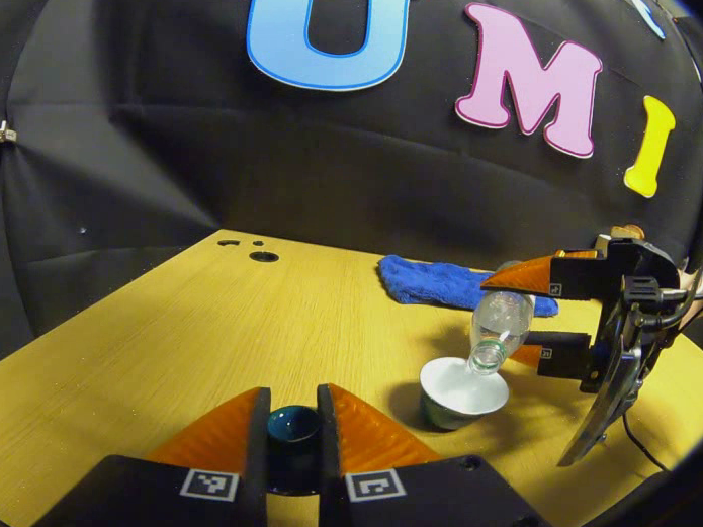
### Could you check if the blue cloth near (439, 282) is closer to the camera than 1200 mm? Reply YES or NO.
YES

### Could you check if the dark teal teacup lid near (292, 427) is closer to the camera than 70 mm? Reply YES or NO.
NO

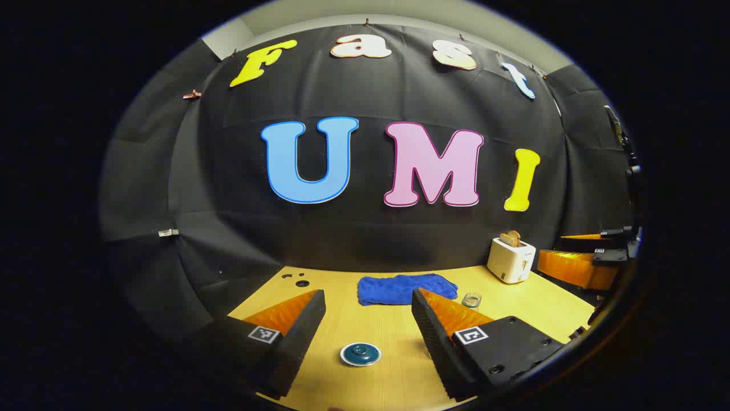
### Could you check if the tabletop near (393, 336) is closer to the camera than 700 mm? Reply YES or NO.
YES

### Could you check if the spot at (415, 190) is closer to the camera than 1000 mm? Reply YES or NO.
YES

